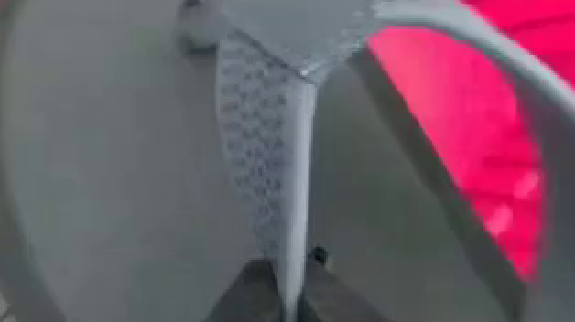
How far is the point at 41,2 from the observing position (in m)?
0.320

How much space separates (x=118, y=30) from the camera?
0.334 meters

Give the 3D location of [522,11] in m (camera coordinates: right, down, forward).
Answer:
(0.153, -0.098, 0.413)

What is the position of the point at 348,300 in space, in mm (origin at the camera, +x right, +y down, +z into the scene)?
(9, 20, 86)

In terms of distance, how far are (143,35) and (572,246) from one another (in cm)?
26.0

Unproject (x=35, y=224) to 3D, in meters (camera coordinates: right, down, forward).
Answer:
(-0.138, 0.035, 0.310)

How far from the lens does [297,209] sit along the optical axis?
102 millimetres

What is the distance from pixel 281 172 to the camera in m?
0.108

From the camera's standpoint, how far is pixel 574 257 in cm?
15.0

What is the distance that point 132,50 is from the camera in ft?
1.107

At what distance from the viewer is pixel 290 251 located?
9.6 cm

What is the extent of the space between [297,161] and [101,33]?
0.260 m

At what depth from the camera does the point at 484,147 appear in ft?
1.504

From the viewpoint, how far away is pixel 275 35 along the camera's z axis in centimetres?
12.7
